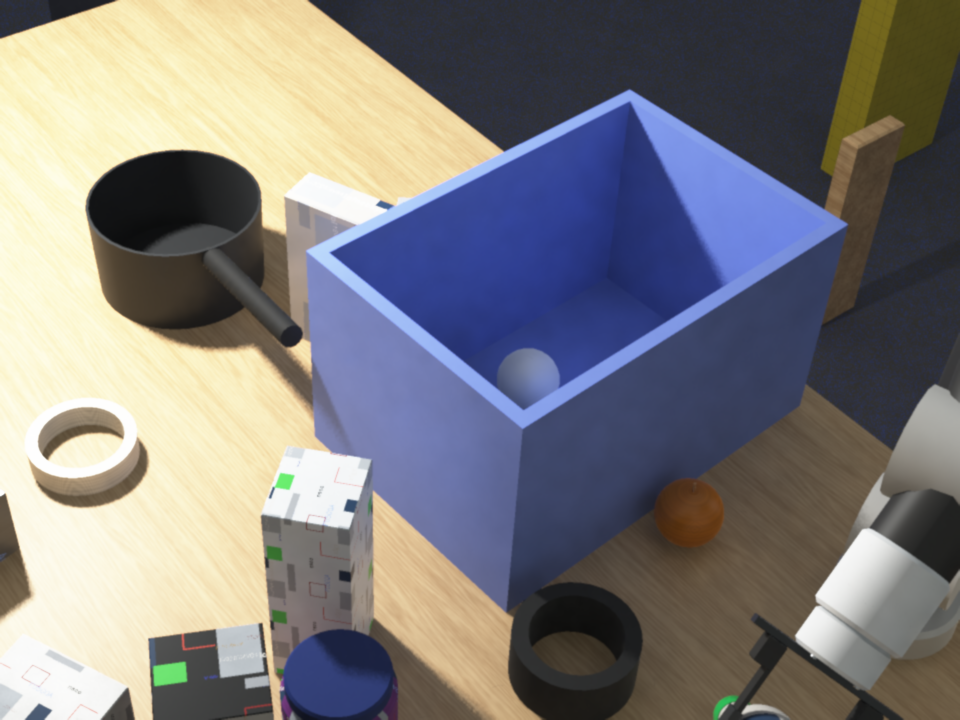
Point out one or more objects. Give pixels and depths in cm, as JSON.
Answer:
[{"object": "pot", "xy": [179, 221], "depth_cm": 159.8}]

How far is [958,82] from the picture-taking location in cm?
343.2

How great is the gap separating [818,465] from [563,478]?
1.036 ft

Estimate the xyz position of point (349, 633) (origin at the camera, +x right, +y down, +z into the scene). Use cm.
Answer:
(-9.3, 19.6, 108.8)

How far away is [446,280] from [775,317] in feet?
0.97

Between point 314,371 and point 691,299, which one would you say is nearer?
point 314,371

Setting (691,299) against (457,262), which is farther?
(691,299)

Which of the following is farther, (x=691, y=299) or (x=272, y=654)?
(x=691, y=299)

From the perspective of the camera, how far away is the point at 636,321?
4.988ft

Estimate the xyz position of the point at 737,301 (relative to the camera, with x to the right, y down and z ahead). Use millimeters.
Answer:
(209, -47, 1231)

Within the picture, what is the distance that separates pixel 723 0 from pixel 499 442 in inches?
107.75

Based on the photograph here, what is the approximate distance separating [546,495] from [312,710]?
0.26 metres

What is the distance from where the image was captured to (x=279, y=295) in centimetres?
153.0

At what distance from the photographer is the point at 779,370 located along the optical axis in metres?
1.37

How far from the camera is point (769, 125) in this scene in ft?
10.75

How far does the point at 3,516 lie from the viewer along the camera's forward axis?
1246 millimetres

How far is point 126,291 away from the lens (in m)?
1.47

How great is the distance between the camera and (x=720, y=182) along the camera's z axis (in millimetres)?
1374
